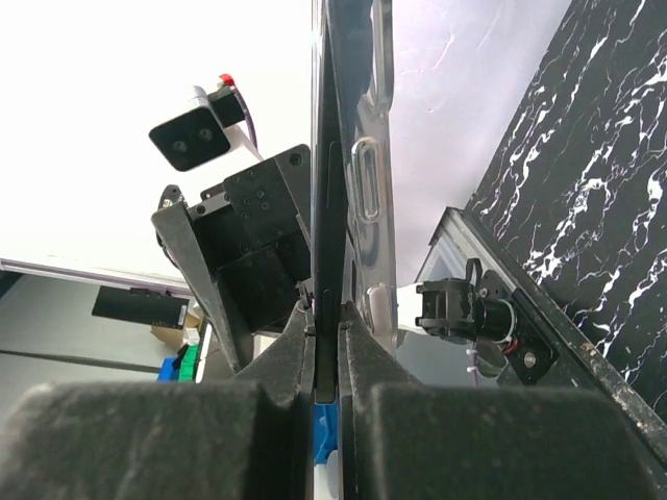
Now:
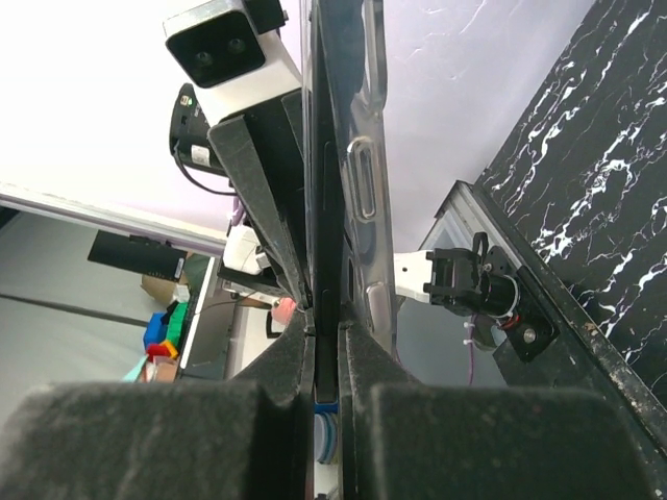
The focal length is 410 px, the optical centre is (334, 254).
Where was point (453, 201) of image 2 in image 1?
[446, 227]
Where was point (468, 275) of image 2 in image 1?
[457, 306]
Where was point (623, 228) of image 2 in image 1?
[608, 246]
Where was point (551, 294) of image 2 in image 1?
[548, 315]
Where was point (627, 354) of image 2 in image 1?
[626, 374]
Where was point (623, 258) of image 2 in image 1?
[611, 276]
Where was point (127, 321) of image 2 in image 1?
[139, 368]
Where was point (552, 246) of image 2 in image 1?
[543, 267]
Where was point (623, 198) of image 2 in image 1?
[605, 216]
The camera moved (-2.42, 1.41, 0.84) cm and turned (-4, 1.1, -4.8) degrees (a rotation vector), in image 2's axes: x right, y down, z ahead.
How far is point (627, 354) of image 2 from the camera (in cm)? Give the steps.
Match in image 1: (626, 374)
Lens distortion: small
Without the rotation = (626, 374) rotated by (4, -1.1, 4.8) degrees = (599, 365)
Disparity in x = 599 - 627 = -28 px
Pixels from centre = 599 - 334 = 265 px
Depth = (focal length · move right - pixels from centre · move ahead) / disparity = (410 · (-2.42) - 265 · 0.84) / (-28) = (-992.2 - 222.6) / (-28) = -1214.8 / (-28) = 43.4 cm
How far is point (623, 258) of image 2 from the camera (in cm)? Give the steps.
Match in image 1: (611, 276)
Lens distortion: small
Without the rotation = (611, 276) rotated by (4, -1.1, 4.8) degrees = (597, 270)
Disparity in x = 597 - 623 = -26 px
Pixels from centre = 597 - 334 = 263 px
Depth = (focal length · move right - pixels from centre · move ahead) / disparity = (410 · (-2.42) - 263 · 0.84) / (-26) = (-992.2 - 220.92) / (-26) = -1213.12 / (-26) = 46.7 cm
